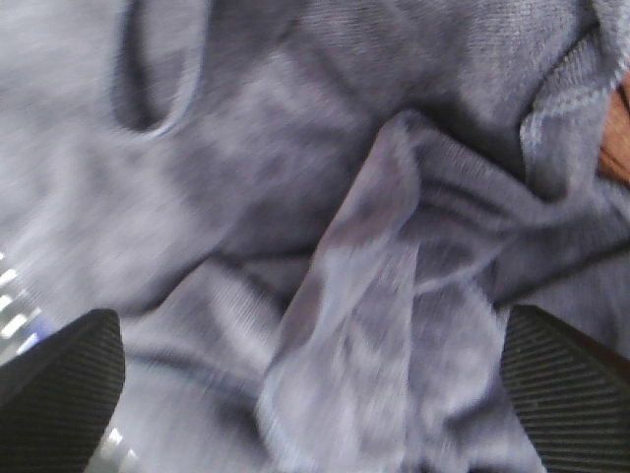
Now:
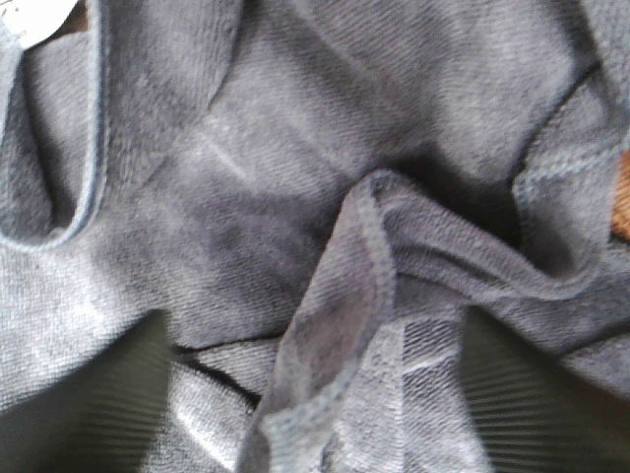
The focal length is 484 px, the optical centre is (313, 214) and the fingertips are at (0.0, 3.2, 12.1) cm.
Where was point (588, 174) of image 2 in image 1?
[582, 113]
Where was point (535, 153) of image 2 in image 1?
[540, 96]
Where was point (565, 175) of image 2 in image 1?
[564, 115]
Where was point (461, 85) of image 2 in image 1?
[484, 39]
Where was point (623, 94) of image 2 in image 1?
[612, 41]
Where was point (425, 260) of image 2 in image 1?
[442, 191]
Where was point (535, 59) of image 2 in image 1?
[545, 15]
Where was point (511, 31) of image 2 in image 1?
out of view
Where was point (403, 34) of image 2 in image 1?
out of view
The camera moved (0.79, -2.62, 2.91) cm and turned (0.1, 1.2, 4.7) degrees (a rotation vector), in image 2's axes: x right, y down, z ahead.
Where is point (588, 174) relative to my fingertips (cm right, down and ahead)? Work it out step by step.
Match in image 1: (582, 113)
Lens distortion: small
Without the rotation = (582, 113) rotated by (-0.1, -1.2, -4.7) degrees = (560, 94)
Parallax in y = 94 - 174 = -80 px
Pixels from centre = 94 - 214 = -120 px
Depth = (focal length × move down - pixels from centre × move ahead) / parallax = (484 × (-2.62) - (-120) × 2.91) / (-80) = (-1268.08 - (-349.2)) / (-80) = -918.88 / (-80) = 11.5 cm
Right of the camera = (x - centre x) × depth / focal length = (588 - 313) × 11.5 / 484 = 6.5 cm
Down from the camera = (y - centre y) × depth / focal length = (174 - 214) × 11.5 / 484 = -1.0 cm
From the fingertips = (right, down, depth) - fingertips = (6.5, -1.0, 11.5) - (0.0, 3.2, 12.1) = (6.5, -4.2, -0.6) cm
Is that point where the fingertips would close? no
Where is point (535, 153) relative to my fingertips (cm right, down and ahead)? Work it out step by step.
Match in image 1: (540, 96)
Lens distortion: small
Without the rotation = (540, 96) rotated by (-0.1, -1.2, -4.7) degrees = (517, 80)
Parallax in y = 80 - 153 = -73 px
Pixels from centre = 80 - 214 = -134 px
Depth = (focal length × move down - pixels from centre × move ahead) / parallax = (484 × (-2.62) - (-134) × 2.91) / (-73) = (-1268.08 - (-389.94)) / (-73) = -878.14 / (-73) = 12.0 cm
Right of the camera = (x - centre x) × depth / focal length = (535 - 313) × 12.0 / 484 = 5.5 cm
Down from the camera = (y - centre y) × depth / focal length = (153 - 214) × 12.0 / 484 = -1.5 cm
From the fingertips = (right, down, depth) - fingertips = (5.5, -1.5, 12.0) - (0.0, 3.2, 12.1) = (5.5, -4.7, -0.1) cm
Is that point where the fingertips would close? no
